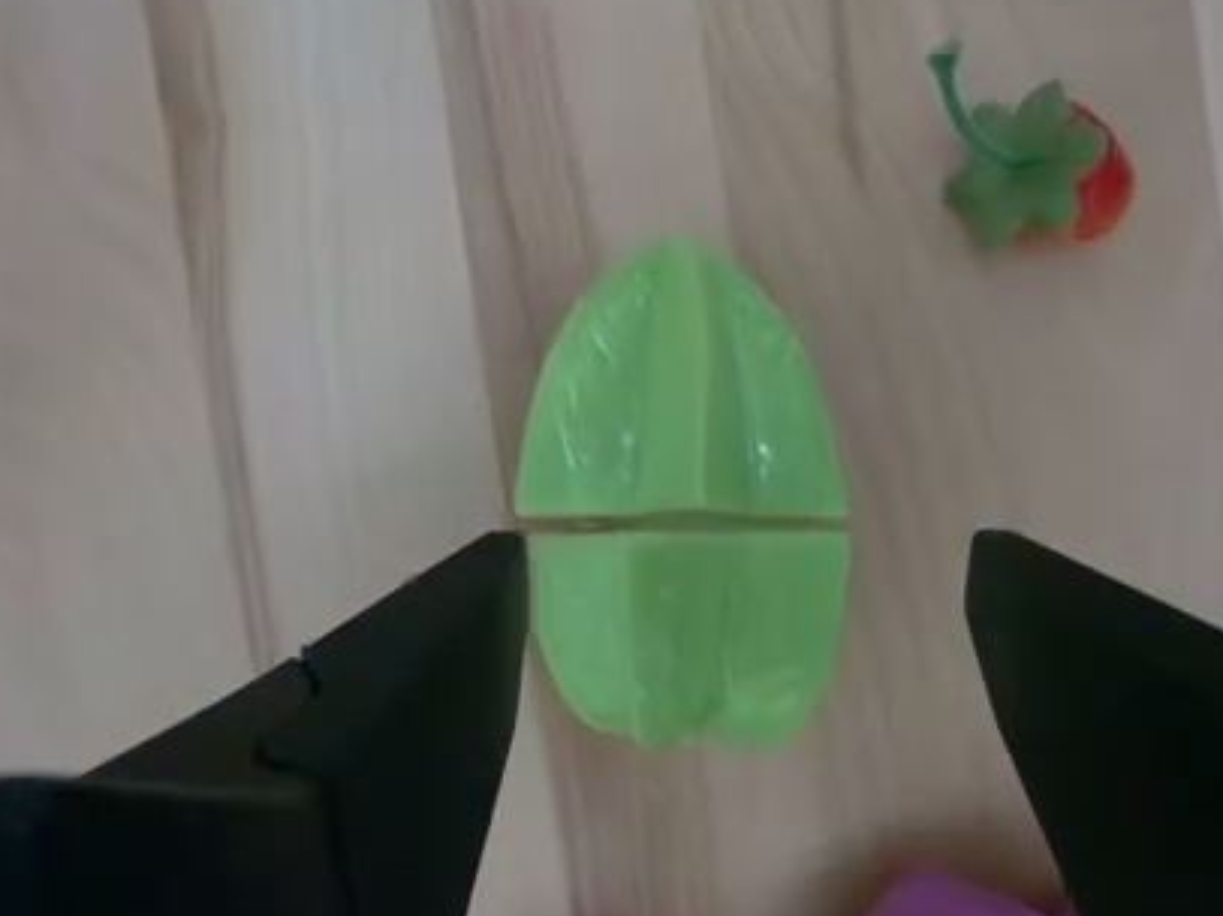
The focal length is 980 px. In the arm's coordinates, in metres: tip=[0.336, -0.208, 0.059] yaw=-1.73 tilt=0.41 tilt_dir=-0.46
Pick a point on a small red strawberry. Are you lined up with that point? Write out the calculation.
Small red strawberry: pixel (1043, 182)
Spot straight below the gripper: (723, 563)
Error right in the image ≈ 0.058 m
Error up in the image ≈ 0.060 m
Image right, in the arm's axes = (cos(yaw), sin(yaw)) = (cos(-1.73), sin(-1.73)) = (-0.159, -0.987)
Image up, in the arm's axes = (-sin(yaw), cos(yaw)) = (0.987, -0.159)
Move = error right * image right + error up * image up = 0.058 * (-0.159, -0.987) + 0.060 * (0.987, -0.159) = (0.050, -0.067) m
Target = tip + move = (0.336, -0.208) + (0.050, -0.067) = (0.386, -0.275) m
Distance to move = sqrt(0.050^2 + (-0.067)^2) = 0.084 m
Lined up (within 0.02 m)? 0.084 >= 0.02, so no
